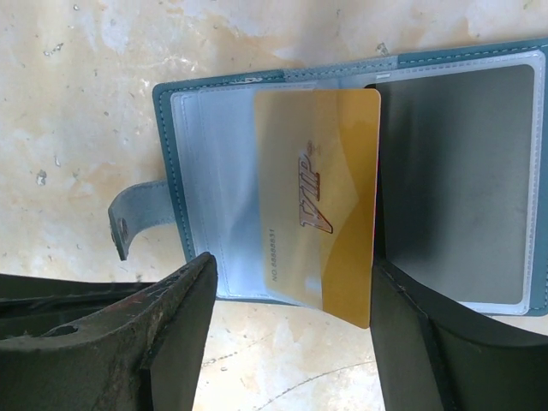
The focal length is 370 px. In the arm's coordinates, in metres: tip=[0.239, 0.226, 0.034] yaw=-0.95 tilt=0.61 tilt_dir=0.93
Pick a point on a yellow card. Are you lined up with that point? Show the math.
Yellow card: at (317, 124)
Where the gripper would land if lowered vertically: (292, 256)
Offset right in the image ≈ 0.010 m
Offset up in the image ≈ 0.053 m
Image right, in the arm's axes = (cos(yaw), sin(yaw)) = (cos(-0.95), sin(-0.95)) = (0.582, -0.813)
Image up, in the arm's axes = (-sin(yaw), cos(yaw)) = (0.813, 0.582)
Move = offset right · image right + offset up · image up = 0.010 · (0.582, -0.813) + 0.053 · (0.813, 0.582) = (0.049, 0.023) m
Target = tip + move = (0.239, 0.226) + (0.049, 0.023) = (0.288, 0.249) m
Distance to move = √(0.049² + 0.023²) = 0.054 m
Lined up (within 0.02 m)? 0.054 ≥ 0.02, so no
